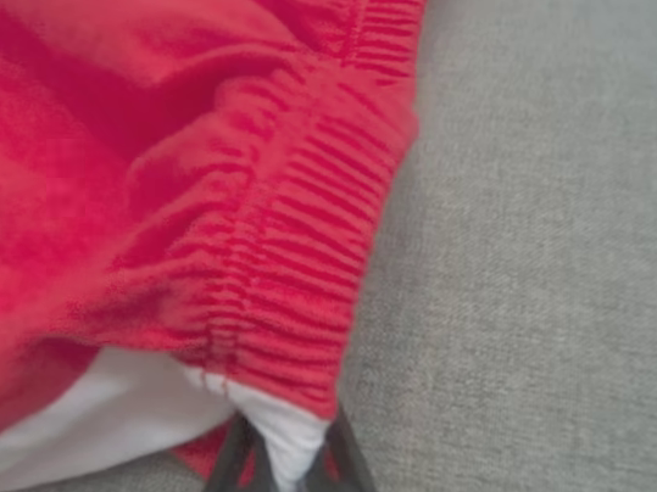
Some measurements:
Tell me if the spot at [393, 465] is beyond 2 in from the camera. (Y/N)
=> Y
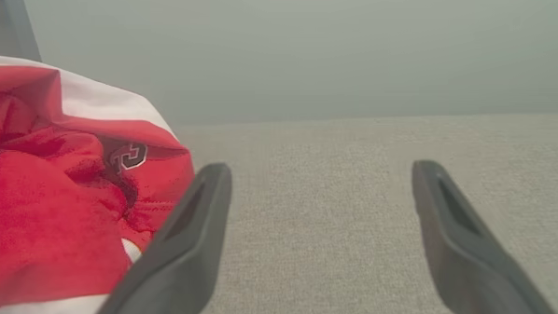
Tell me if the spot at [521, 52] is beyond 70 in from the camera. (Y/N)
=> N
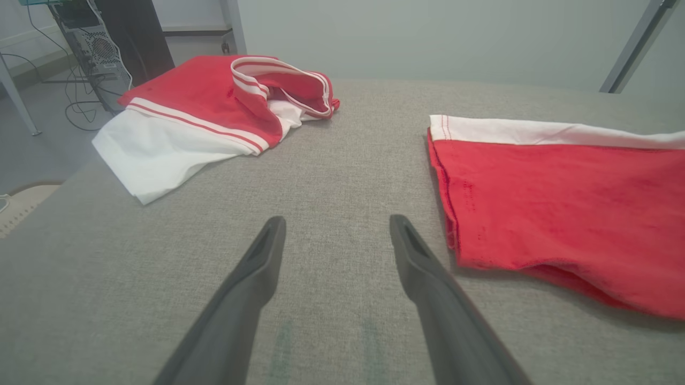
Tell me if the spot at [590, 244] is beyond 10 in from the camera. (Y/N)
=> N
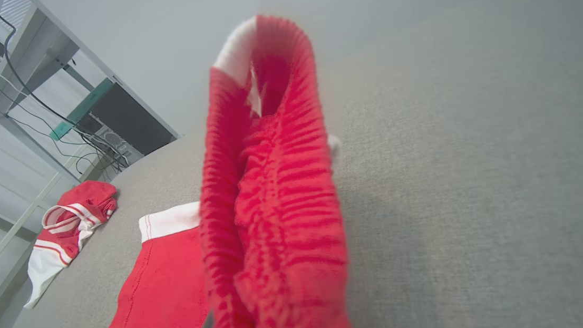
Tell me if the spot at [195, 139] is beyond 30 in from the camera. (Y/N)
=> N
